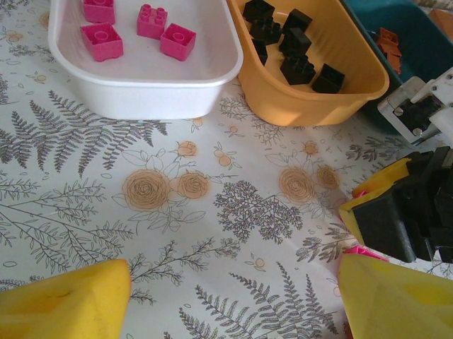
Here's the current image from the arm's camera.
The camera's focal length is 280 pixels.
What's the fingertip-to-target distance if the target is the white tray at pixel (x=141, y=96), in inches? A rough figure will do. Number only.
7

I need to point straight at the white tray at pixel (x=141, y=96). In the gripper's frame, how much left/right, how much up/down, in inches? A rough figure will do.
3 left, 1 up

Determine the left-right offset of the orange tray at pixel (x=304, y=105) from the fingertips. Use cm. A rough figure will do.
7 right

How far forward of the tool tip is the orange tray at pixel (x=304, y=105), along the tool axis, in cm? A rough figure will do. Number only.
20

